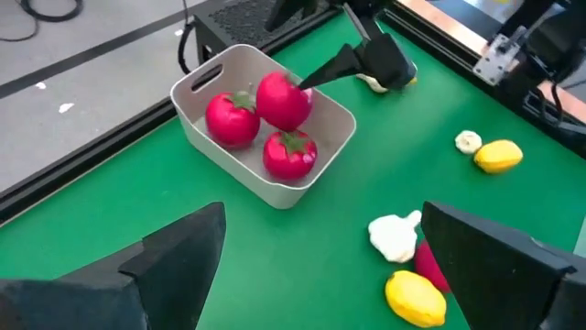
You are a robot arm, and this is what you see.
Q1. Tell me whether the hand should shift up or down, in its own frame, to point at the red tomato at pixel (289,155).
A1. down

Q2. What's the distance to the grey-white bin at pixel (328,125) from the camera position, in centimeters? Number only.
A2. 40.4

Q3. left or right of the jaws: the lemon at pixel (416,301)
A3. right

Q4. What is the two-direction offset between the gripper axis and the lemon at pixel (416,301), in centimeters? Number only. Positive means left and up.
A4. (-11.8, -18.5)

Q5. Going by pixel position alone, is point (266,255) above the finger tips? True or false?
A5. false

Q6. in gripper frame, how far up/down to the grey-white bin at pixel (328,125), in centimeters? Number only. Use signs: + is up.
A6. -2.8

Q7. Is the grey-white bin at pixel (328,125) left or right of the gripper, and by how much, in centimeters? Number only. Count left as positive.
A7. -3.3

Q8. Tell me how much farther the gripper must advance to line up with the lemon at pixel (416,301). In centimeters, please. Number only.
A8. 15.1

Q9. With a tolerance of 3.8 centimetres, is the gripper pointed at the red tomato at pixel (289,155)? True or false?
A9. false

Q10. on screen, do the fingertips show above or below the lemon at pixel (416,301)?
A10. above

